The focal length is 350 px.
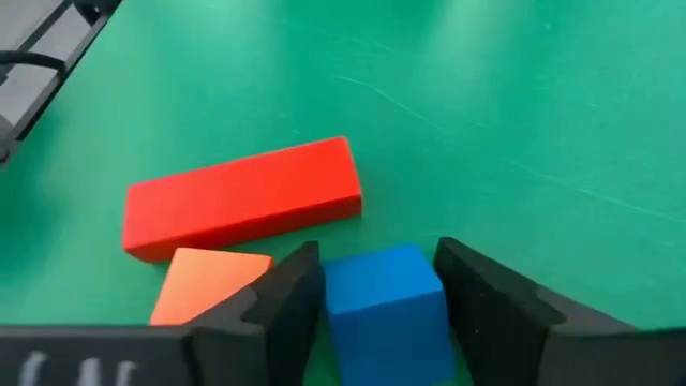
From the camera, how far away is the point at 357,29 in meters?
0.15

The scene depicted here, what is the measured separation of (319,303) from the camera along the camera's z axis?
0.324ft

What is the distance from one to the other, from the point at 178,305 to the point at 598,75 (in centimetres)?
16.1

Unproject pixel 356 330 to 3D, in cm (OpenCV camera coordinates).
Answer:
(0.3, 3.5, 9.0)

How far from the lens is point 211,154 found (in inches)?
5.01

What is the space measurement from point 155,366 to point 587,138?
137 mm

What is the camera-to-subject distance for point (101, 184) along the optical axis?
0.410 ft

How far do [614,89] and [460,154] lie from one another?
6.4 centimetres

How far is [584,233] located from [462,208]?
0.04m

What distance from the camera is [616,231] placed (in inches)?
4.08

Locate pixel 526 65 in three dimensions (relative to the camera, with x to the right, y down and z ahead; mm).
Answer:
(71, -50, 134)

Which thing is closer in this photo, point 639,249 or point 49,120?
point 639,249

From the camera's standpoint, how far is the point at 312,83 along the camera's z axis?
0.14 meters

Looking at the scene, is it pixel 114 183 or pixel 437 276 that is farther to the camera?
pixel 114 183

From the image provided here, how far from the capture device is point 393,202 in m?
0.11

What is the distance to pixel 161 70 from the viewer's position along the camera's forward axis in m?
0.15

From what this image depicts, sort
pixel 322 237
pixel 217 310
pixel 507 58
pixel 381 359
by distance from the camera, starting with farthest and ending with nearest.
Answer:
pixel 507 58
pixel 322 237
pixel 381 359
pixel 217 310

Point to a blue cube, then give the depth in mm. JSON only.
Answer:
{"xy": [382, 302], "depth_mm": 90}
